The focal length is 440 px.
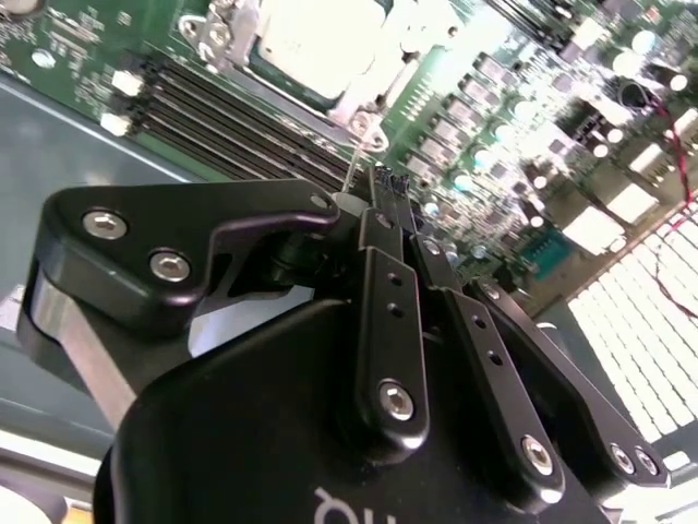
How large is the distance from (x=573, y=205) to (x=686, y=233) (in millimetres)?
45

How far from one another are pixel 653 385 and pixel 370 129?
15.3 cm

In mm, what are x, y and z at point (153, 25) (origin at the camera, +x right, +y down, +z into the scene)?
(-82, -99, 180)

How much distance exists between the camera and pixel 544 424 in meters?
0.101

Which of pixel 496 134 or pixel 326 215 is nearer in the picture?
pixel 326 215

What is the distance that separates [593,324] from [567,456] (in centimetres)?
12.1

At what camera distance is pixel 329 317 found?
0.090m

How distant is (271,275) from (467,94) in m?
0.128

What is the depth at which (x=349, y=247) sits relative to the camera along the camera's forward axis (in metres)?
0.120

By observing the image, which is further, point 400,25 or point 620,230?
point 620,230

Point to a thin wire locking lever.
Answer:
(360, 147)

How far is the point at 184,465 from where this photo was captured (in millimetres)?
53

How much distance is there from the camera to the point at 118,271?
0.069 m

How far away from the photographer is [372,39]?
175 millimetres

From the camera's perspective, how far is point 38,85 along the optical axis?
196mm

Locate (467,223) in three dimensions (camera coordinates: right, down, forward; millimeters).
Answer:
(64, -20, 230)

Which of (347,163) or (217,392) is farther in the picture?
(347,163)

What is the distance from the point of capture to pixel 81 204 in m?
0.076
